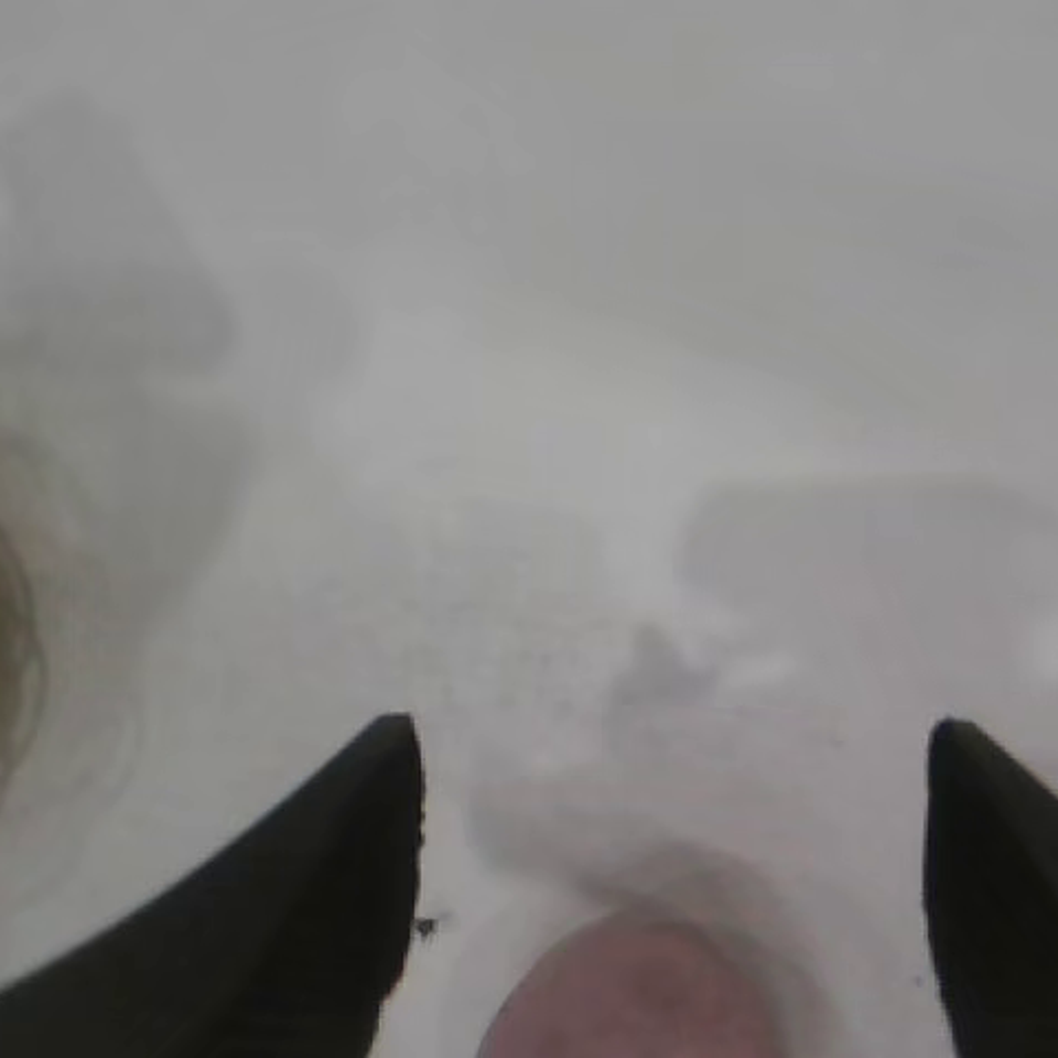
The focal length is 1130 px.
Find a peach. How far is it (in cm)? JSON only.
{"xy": [642, 999], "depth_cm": 20.5}
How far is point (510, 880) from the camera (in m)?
0.246
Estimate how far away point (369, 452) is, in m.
0.263
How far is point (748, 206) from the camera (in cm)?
25.5
